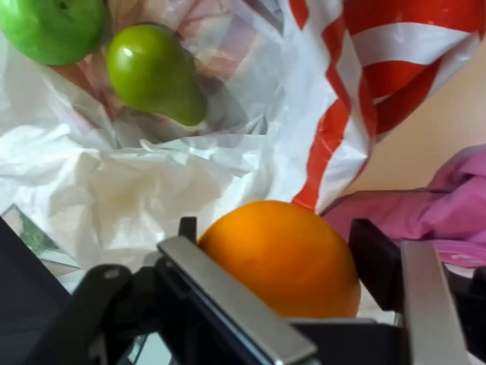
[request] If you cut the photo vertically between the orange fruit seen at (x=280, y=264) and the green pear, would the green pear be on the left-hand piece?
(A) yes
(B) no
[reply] A
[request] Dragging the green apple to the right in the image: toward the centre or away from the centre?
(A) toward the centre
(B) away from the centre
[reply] A
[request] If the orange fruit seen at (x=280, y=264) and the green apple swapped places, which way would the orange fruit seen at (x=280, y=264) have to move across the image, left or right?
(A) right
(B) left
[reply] B
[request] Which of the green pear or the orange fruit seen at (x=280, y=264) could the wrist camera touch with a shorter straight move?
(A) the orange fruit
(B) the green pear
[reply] A
